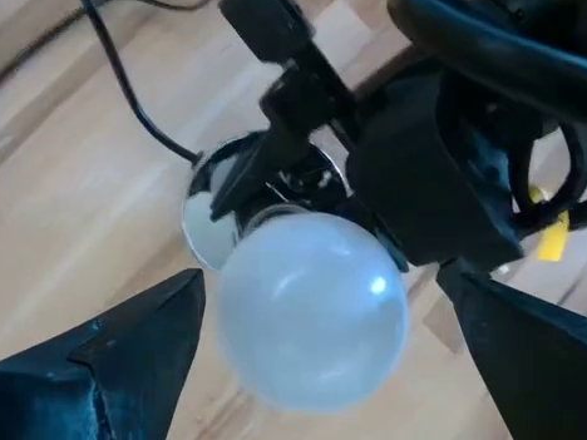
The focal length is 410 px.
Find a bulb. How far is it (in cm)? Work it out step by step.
Pixel: (311, 291)
Edges: (313, 213), (313, 410)
Size in the image = 410 − 213 = 197 px
True size ≈ 5.5 cm
Distance from the camera = focal length × true size / size in the image = 410 × 5.5 / 197 = 11.4 cm
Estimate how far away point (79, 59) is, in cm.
25.4
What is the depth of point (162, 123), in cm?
26.8
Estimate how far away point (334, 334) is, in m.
0.107
